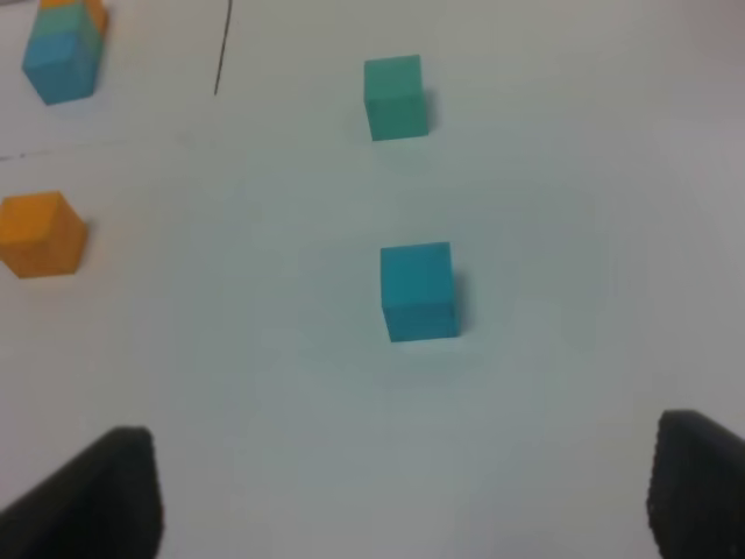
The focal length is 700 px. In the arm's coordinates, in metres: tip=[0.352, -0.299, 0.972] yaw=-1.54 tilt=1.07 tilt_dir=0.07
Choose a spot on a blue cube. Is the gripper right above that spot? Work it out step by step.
Blue cube: pixel (418, 292)
Going straight down, the gripper lands: below the picture
Offset right in the picture: about 0.008 m
Offset up in the picture: about 0.183 m
Picture right, in the arm's axes = (cos(yaw), sin(yaw)) = (cos(-1.54), sin(-1.54)) = (0.031, -1.000)
Picture up, in the arm's axes = (-sin(yaw), cos(yaw)) = (1.000, 0.031)
Move = offset right * picture right + offset up * picture up = 0.008 * (0.031, -1.000) + 0.183 * (1.000, 0.031) = (0.183, -0.002) m
Target = tip + move = (0.352, -0.299) + (0.183, -0.002) = (0.535, -0.301) m
Length of the move = sqrt(0.183^2 + (-0.002)^2) = 0.183 m
Lined up (within 0.02 m)? 0.183 >= 0.02, so no
